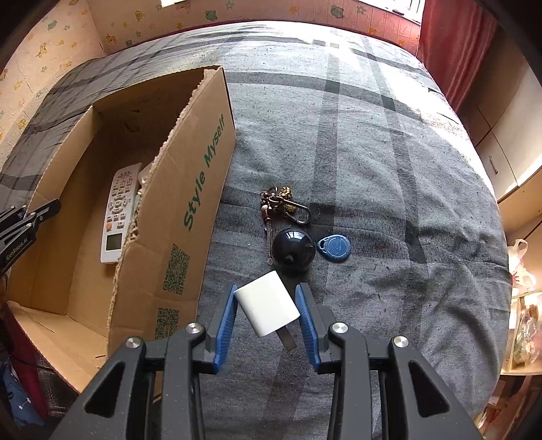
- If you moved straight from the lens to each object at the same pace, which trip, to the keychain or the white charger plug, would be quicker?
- The white charger plug
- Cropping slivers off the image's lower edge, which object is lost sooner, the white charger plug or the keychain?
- The white charger plug
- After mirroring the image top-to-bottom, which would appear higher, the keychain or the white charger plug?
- The white charger plug
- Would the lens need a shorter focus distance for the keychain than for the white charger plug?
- No
